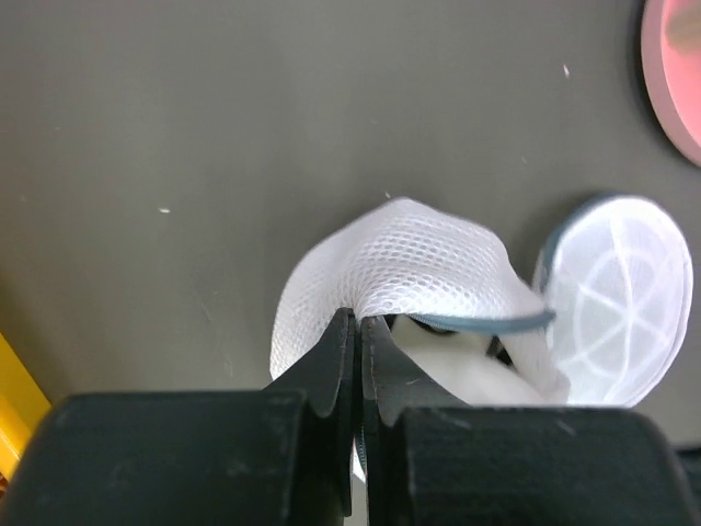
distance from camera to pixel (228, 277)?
Approx. 24.5 cm
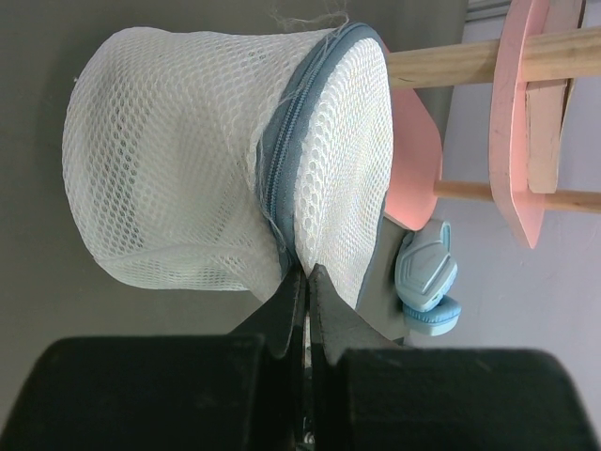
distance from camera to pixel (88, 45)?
Approx. 21.0 cm
